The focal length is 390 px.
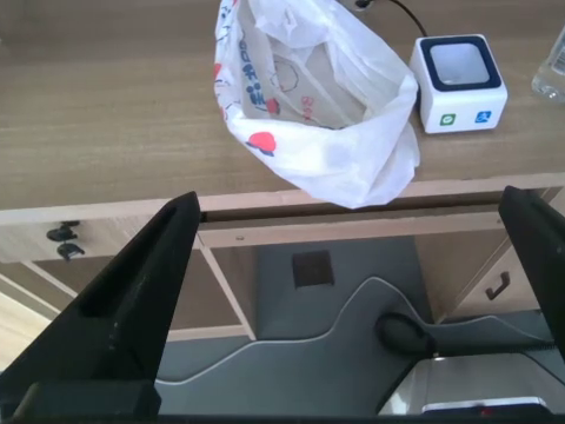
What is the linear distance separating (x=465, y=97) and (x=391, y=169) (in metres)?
0.133

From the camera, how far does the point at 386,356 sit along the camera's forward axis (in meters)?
1.003

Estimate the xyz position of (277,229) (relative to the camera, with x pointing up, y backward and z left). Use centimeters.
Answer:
(-2.5, -54.7, 0.5)

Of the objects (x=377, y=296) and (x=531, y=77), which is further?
(x=377, y=296)

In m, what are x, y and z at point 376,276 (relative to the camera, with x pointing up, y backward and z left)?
(-0.191, -1.128, -0.278)

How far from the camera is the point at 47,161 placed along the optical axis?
0.498m

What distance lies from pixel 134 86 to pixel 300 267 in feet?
2.407

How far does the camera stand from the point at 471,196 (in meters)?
0.536

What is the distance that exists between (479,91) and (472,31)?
23.3 cm

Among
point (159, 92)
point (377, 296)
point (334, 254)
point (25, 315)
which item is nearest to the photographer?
point (159, 92)

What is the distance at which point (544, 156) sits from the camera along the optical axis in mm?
458

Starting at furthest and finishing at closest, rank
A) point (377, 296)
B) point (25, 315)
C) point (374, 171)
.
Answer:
point (377, 296) > point (25, 315) > point (374, 171)

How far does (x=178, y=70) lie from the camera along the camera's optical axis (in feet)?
1.921

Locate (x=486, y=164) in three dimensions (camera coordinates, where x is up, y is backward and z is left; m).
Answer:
(0.057, -0.456, -0.248)

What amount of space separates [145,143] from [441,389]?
2.407ft

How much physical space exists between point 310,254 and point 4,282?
750mm

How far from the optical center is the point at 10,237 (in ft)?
1.724

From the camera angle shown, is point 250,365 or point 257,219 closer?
point 257,219

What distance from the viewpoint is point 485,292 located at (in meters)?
0.820

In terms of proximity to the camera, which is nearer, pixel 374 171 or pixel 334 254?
pixel 374 171

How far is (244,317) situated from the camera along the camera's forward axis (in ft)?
2.959

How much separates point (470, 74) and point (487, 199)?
0.185 metres

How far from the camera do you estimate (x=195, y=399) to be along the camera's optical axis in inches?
38.94
